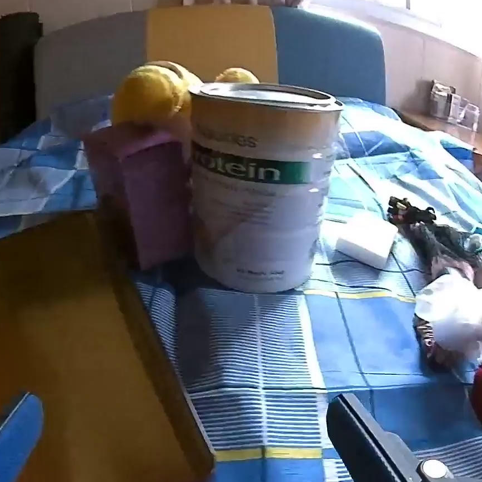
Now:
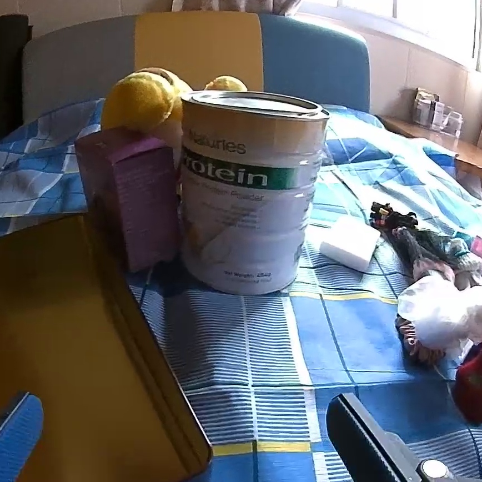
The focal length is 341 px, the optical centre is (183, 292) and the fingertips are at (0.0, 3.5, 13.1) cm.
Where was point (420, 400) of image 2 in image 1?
[436, 404]
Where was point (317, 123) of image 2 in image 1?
[330, 115]
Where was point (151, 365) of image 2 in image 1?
[157, 367]
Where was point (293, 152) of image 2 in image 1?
[306, 146]
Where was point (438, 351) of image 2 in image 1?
[456, 352]
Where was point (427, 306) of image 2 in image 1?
[445, 306]
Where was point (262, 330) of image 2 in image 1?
[275, 330]
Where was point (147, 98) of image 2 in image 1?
[155, 92]
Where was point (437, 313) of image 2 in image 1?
[455, 314]
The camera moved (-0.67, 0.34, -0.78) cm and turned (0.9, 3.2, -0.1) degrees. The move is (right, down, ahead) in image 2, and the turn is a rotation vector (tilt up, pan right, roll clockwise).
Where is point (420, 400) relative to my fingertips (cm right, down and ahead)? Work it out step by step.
In image 1: (436, 404)
Lens distortion: too large to triangulate
Estimated depth: about 20.8 cm
Right of the camera: about 18.4 cm
Down from the camera: about 8.3 cm
Offset = (right, down, depth) - fingertips = (18.4, 8.3, 20.8) - (0.0, 3.5, 13.1) = (18.4, 4.8, 7.7) cm
Between the fingers? no
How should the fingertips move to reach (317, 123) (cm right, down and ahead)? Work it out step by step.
In image 1: (330, 115)
Lens distortion: too large to triangulate
Estimated depth: about 22.0 cm
Right of the camera: about 10.2 cm
Down from the camera: about -12.8 cm
Offset = (right, down, depth) - fingertips = (10.2, -12.8, 22.0) - (0.0, 3.5, 13.1) = (10.2, -16.3, 8.9) cm
Between the fingers? no
